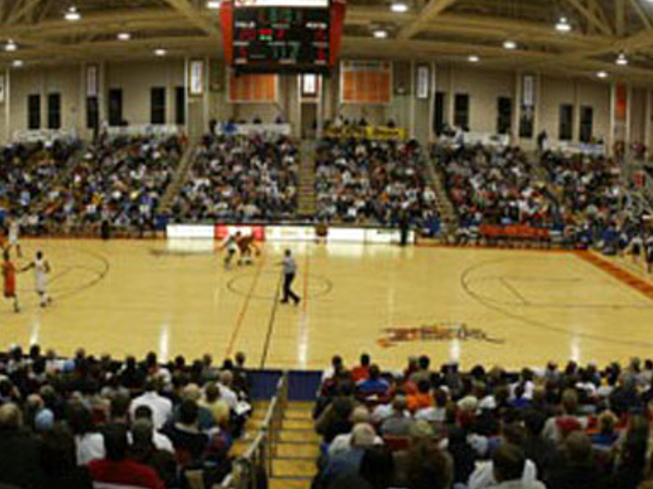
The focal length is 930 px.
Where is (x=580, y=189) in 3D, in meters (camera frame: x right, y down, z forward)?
(11.91, -2.56, 44.24)

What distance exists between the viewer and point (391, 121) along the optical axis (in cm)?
4959

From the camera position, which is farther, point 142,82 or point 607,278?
point 142,82

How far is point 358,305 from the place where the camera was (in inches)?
997

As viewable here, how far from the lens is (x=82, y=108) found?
5058 cm

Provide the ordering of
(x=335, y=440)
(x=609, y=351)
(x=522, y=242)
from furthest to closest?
(x=522, y=242)
(x=609, y=351)
(x=335, y=440)

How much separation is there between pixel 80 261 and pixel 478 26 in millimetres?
16156

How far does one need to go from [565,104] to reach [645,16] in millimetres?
23075

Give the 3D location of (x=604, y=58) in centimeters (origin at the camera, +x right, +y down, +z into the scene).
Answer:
(1305, -874, 4436)

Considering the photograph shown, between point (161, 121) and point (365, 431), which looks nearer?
point (365, 431)

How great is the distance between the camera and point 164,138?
48.5 meters

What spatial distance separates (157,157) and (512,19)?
18639 mm

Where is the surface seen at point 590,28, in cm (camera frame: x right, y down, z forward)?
(1014, -832, 3624)

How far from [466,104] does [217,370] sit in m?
39.4

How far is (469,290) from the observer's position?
1104 inches

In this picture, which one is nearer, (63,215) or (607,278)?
(607,278)

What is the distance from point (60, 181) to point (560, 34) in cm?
2424

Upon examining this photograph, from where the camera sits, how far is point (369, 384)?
496 inches

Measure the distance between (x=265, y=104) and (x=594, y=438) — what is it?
41452mm

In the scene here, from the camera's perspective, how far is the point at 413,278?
29763 millimetres

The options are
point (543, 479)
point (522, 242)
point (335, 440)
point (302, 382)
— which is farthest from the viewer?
point (522, 242)

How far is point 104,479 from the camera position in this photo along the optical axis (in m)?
6.43

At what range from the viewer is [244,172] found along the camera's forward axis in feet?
142
